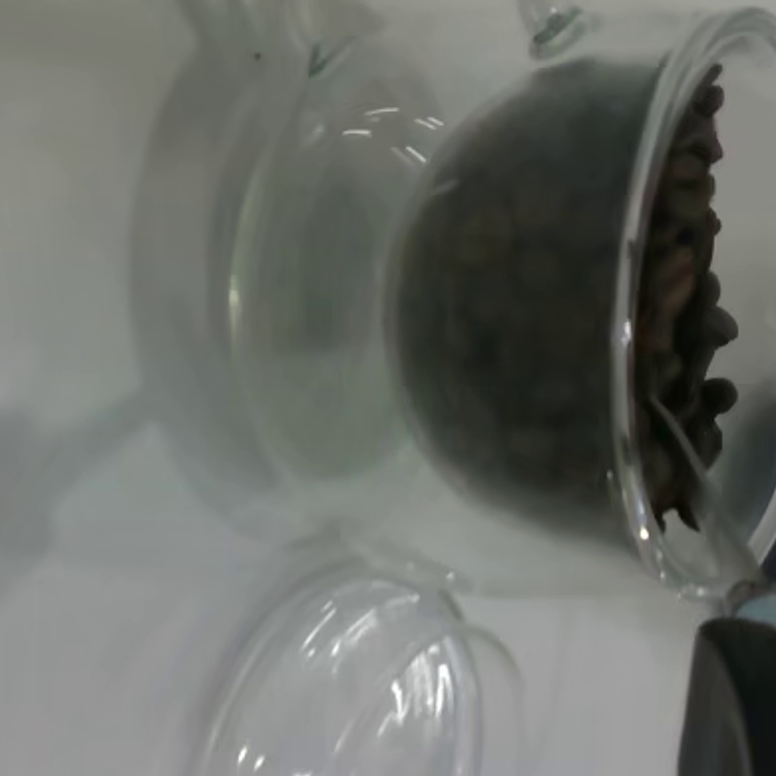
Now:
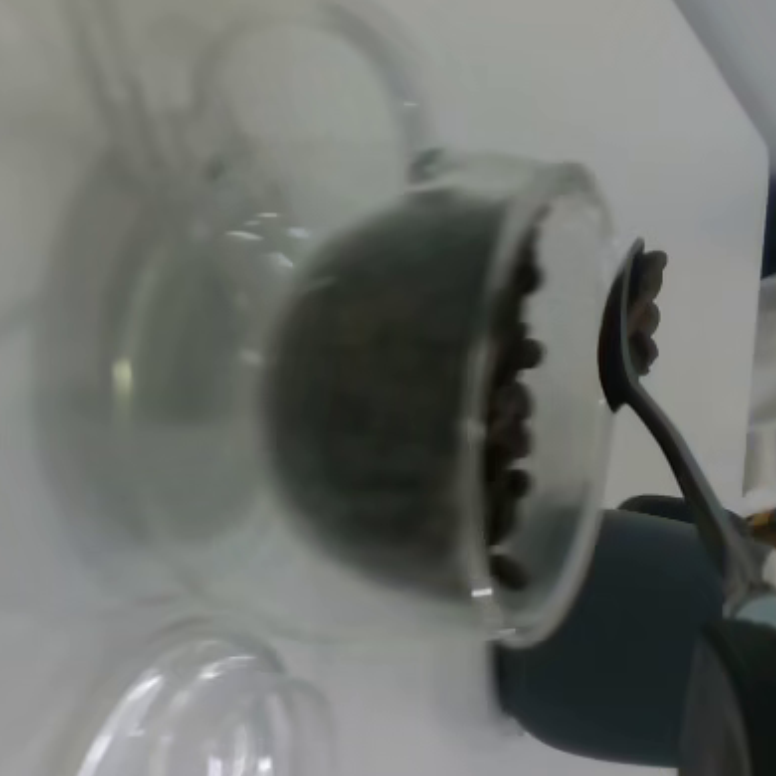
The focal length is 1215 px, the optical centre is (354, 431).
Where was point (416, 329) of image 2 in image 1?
[555, 236]
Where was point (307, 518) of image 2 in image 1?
[446, 459]
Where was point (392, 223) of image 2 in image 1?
[525, 106]
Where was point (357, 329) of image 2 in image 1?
[486, 240]
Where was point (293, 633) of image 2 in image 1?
[459, 562]
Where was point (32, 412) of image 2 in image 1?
[136, 360]
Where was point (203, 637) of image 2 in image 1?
[356, 578]
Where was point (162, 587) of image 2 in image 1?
[303, 532]
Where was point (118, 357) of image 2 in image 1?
[229, 288]
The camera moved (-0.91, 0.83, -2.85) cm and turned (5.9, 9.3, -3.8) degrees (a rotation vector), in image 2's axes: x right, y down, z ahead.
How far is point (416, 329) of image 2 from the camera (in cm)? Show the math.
Same point in image 1: (555, 236)
Lens distortion: small
Without the rotation = (555, 236) rotated by (-5.9, -9.3, 3.8) degrees = (363, 372)
Shift in x = 363 − 416 = -53 px
Pixels from centre = 363 − 354 = 9 px
Depth = (focal length × move right − pixels from centre × move ahead) ÷ shift = (1215 × (-0.91) − 9 × (-2.85)) ÷ (-53) = (-1105.65 − (-25.65)) ÷ (-53) = -1080 ÷ (-53) = 20.4 cm
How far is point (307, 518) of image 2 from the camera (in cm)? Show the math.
Same point in image 1: (446, 459)
Lens distortion: small
Without the rotation = (446, 459) rotated by (-5.9, -9.3, 3.8) degrees = (242, 585)
Shift in y = 585 − 518 = 67 px
Pixels from centre = 585 − 431 = 154 px
Depth = (focal length × move down − pixels from centre × move ahead) ÷ shift = (1215 × 0.83 − 154 × (-2.85)) ÷ 67 = (1008.45 − (-438.9)) ÷ 67 = 1447.35 ÷ 67 = 21.6 cm
